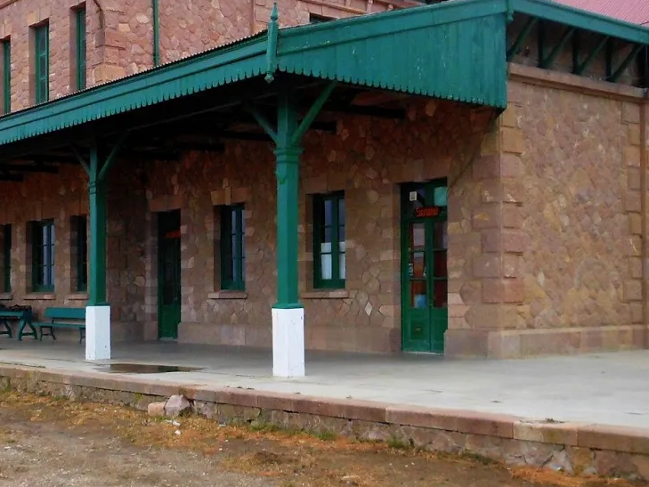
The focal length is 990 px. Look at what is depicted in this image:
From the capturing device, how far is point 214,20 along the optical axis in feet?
62.3

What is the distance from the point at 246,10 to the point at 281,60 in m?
9.77

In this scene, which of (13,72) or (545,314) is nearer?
(545,314)

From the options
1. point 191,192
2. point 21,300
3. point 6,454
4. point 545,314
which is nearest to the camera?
point 6,454

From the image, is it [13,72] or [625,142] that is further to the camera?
[13,72]

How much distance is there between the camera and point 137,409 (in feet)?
34.0

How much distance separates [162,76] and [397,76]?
280 cm

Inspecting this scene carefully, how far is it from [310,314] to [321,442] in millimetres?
7191

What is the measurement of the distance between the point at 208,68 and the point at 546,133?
529 centimetres

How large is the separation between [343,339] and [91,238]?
4.09 meters

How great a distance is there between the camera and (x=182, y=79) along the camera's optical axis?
11.5 meters

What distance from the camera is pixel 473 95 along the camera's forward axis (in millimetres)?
12602

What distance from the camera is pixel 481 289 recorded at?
13253mm

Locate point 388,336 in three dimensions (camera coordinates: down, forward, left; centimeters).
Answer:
(134, 1430, -90)

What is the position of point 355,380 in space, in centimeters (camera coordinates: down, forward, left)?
(144, 1045, -32)

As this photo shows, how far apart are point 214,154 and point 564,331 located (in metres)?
6.67

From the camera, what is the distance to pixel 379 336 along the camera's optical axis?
14431 mm

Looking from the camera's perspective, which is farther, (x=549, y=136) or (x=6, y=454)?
(x=549, y=136)

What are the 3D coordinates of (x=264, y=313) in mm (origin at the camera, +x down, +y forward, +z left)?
(1150, 16174, 985)

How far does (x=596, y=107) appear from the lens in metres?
14.9

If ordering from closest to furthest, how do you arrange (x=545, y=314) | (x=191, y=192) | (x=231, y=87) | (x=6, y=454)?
(x=6, y=454)
(x=231, y=87)
(x=545, y=314)
(x=191, y=192)

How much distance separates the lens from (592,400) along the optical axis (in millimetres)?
8744

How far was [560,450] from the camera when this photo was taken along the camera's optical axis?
277 inches
